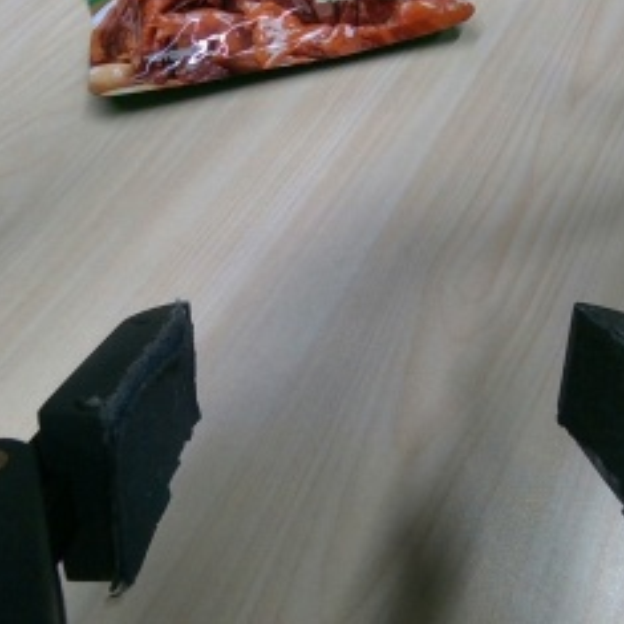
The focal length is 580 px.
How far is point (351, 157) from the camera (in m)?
0.21
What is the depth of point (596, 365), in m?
0.09
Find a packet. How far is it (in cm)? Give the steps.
Pixel: (179, 35)
Opposite edges: (91, 41), (404, 41)
Size in pixels = 404 - 91 = 313 px
Actual size ≈ 13.5 cm
Depth = focal length · actual size / size in pixels = 580 · 13.5 / 313 = 25.0 cm
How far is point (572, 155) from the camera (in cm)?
20.2
